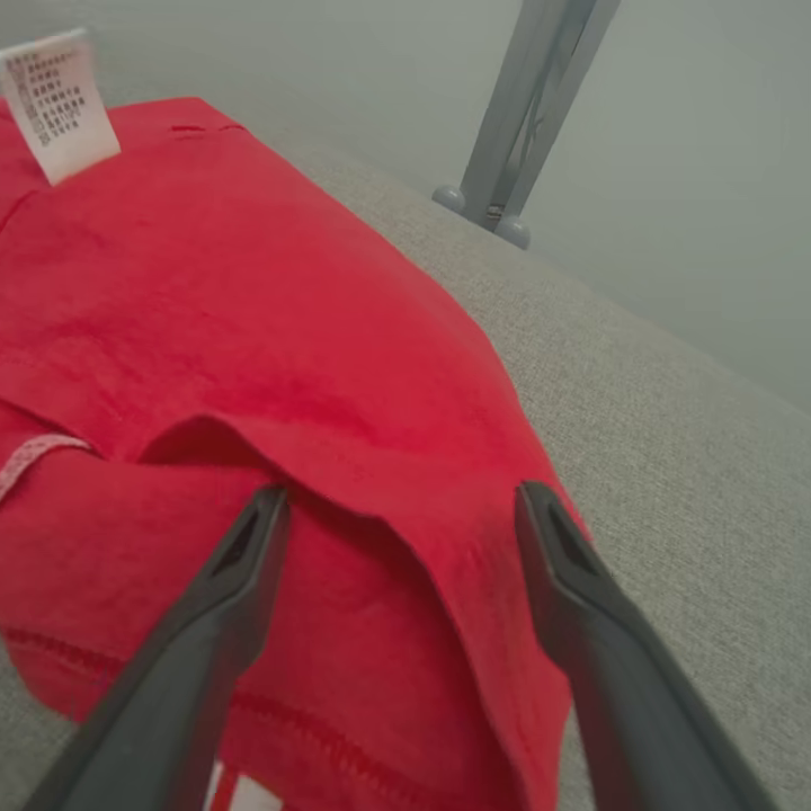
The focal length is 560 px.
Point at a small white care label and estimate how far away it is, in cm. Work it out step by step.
Location: (47, 65)
Endpoints: (15, 121), (97, 91)
Size in pixels = √((97 - 15)² + (121 - 91)²) = 87 px
Physical size ≈ 2.3 cm
Distance from the camera = focal length × physical size / size in pixels = 560 × 2.3 / 87 = 14.8 cm
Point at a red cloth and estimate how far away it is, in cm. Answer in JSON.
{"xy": [162, 311], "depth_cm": 14.0}
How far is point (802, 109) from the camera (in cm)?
41.6
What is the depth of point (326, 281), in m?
0.151
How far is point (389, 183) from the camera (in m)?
0.346
